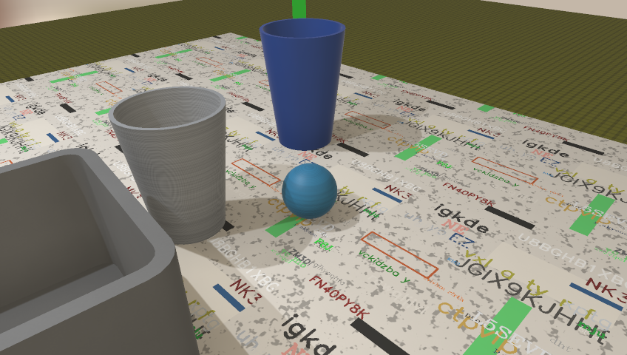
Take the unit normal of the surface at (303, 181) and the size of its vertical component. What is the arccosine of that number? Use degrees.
39 degrees.

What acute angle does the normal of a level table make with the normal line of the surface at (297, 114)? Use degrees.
84 degrees.

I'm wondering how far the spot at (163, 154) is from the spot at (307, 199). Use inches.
4.1 inches.

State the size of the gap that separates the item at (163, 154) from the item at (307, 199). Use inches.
1.7 inches.

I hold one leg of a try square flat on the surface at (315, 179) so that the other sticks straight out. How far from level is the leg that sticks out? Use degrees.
55 degrees.

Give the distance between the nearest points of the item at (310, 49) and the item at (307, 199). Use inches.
3.2 inches.

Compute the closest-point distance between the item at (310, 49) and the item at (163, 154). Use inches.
3.6 inches.

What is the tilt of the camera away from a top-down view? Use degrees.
58 degrees.

